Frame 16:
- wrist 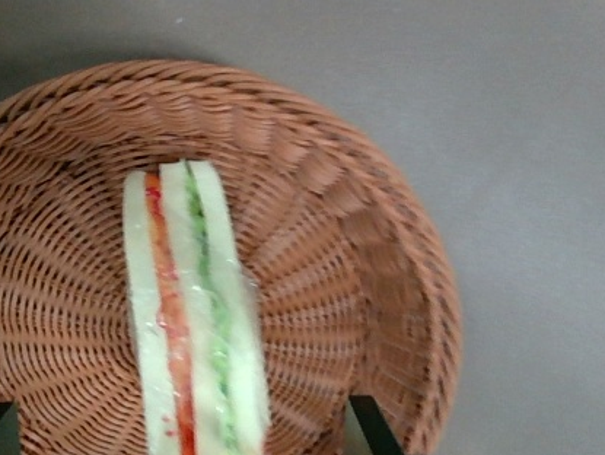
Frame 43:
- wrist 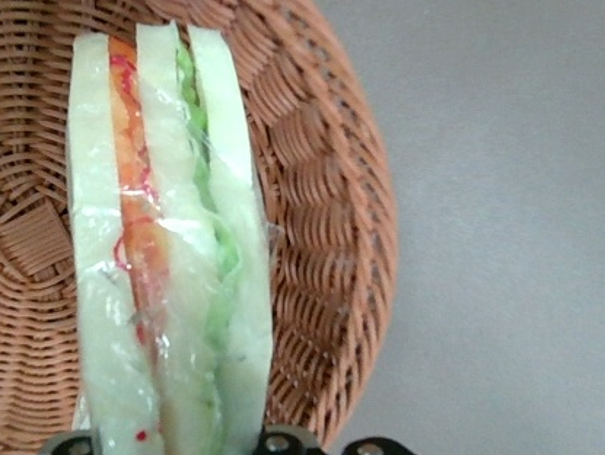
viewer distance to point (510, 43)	257 mm.
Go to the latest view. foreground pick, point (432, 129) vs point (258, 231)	Point (258, 231).
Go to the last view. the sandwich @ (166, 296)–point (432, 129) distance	183 mm.
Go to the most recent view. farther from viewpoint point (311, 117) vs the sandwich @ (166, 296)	Point (311, 117).
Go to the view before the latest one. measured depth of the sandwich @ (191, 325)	233 mm.
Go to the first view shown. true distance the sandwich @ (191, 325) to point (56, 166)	125 mm.
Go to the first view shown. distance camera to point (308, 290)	316 mm.
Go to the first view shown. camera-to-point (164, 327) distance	234 mm.
